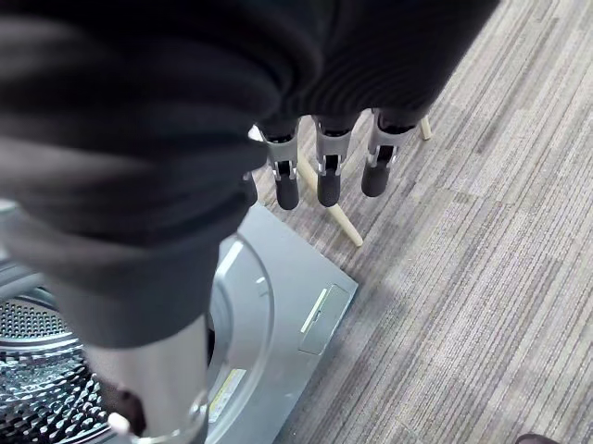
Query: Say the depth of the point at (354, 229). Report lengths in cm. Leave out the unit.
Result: 68.7
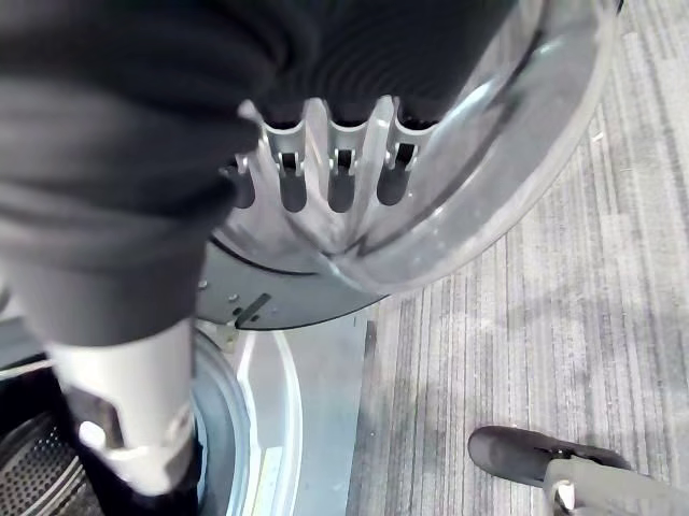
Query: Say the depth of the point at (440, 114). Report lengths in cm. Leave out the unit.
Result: 11.1
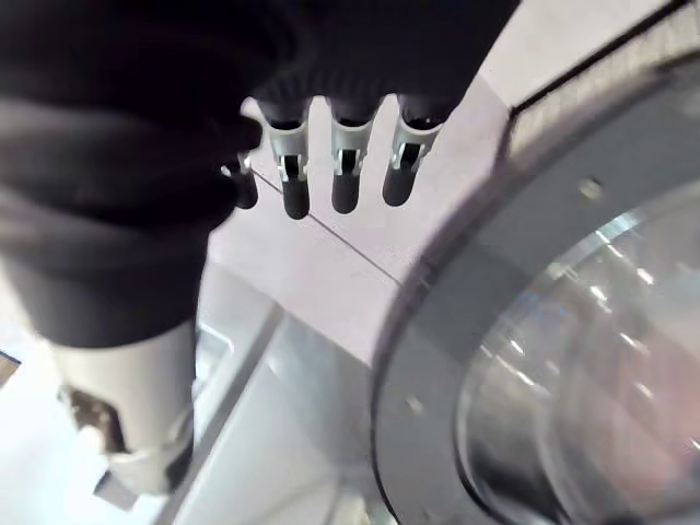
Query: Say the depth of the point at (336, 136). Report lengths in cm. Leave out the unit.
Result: 15.5
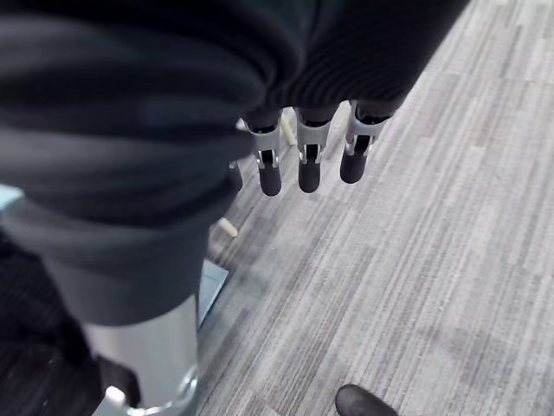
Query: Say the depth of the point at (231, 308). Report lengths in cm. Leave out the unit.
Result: 67.3
